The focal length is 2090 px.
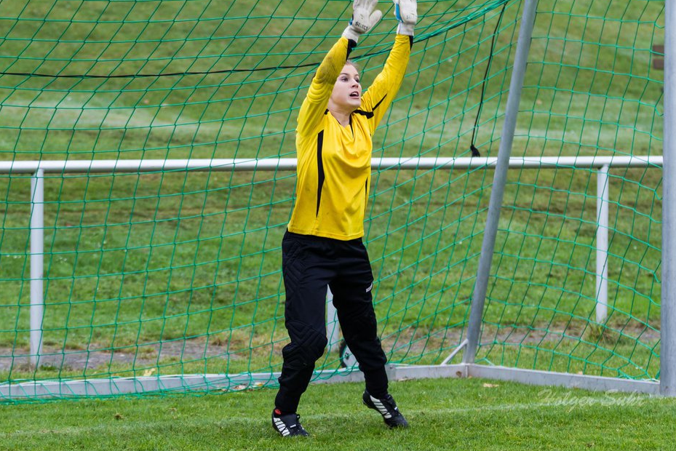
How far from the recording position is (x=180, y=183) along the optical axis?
22.2 m

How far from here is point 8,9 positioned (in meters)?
36.1

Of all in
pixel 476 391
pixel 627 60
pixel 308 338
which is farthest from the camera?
pixel 627 60

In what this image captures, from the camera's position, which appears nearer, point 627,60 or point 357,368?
point 357,368

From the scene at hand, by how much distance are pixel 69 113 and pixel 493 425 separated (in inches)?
758

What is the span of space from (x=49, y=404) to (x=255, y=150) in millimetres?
13541

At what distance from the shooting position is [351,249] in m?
9.67

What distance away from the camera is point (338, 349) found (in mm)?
14830

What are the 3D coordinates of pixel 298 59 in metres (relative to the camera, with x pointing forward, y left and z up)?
(23.94, 0.45, 1.91)

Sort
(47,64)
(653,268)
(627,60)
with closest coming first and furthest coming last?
1. (653,268)
2. (47,64)
3. (627,60)

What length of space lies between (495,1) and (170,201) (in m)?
9.59

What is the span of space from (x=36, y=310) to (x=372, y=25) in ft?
16.1

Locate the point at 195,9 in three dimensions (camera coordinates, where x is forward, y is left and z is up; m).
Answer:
(37.43, 2.56, 3.87)

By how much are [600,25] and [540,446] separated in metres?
29.8

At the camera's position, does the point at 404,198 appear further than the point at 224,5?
No

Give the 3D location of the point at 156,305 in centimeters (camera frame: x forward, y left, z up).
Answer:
(1767, 154, -67)

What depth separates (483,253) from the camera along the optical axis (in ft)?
43.2

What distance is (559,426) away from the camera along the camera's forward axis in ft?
32.0

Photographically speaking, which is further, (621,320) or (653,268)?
(653,268)

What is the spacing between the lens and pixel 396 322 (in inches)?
672

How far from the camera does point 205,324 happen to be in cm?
1699

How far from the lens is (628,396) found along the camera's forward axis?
11.1 m

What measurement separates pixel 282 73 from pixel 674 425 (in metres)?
17.5
